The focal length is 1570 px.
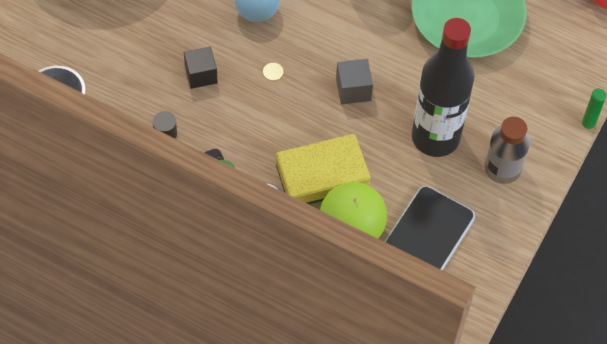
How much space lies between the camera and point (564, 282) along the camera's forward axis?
2739 millimetres

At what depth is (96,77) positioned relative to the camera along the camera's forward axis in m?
1.937

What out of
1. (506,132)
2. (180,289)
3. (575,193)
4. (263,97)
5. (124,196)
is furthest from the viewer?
(575,193)

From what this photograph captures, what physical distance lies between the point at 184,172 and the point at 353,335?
0.699 feet

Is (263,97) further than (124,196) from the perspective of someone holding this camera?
Yes

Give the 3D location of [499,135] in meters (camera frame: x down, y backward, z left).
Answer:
(-0.043, -1.820, -0.227)

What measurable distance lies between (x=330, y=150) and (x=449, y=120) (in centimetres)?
14.7

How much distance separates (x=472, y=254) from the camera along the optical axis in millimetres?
1833

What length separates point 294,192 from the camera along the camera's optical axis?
6.015 ft

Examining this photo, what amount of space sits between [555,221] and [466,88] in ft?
3.514

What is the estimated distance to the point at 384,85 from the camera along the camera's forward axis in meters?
1.942

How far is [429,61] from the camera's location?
5.822ft

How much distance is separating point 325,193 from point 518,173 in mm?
233

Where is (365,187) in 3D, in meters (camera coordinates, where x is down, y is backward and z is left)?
(0.018, -1.799, -0.071)

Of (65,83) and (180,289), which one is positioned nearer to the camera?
(180,289)

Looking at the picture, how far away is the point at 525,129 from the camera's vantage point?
5.929ft

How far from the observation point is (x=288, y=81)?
6.368 ft

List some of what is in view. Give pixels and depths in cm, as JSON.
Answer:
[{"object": "coin", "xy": [273, 72], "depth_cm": 194.5}]
